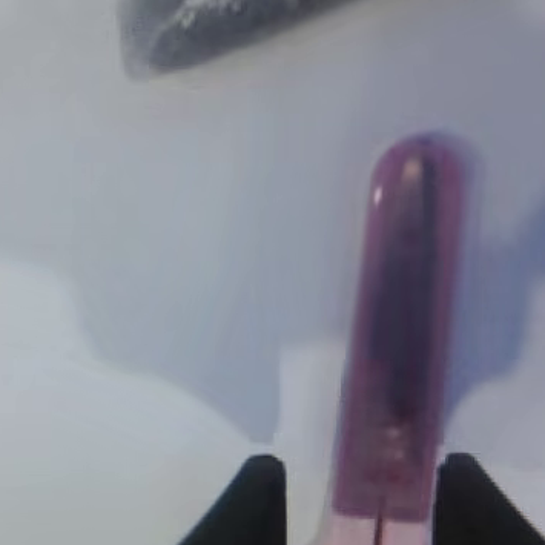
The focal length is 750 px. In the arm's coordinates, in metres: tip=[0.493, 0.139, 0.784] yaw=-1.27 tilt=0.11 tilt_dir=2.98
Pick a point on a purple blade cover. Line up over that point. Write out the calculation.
Purple blade cover: pixel (399, 304)
Spot straight below the gripper: (364, 441)
Offset right in the image ≈ 0.005 m
Offset up in the image ≈ 0.027 m
Image right, in the arm's axes = (cos(yaw), sin(yaw)) = (cos(-1.27), sin(-1.27)) = (0.296, -0.955)
Image up, in the arm's axes = (-sin(yaw), cos(yaw)) = (0.955, 0.296)
Move = offset right × image right + offset up × image up = 0.005 × (0.296, -0.955) + 0.027 × (0.955, 0.296) = (0.027, 0.003) m
Target = tip + move = (0.493, 0.139) + (0.027, 0.003) = (0.520, 0.142) m
Length of the move = √(0.027² + 0.003²) = 0.027 m
Lined up before the move (within 0.02 m)? 0.027 ≥ 0.02, so no
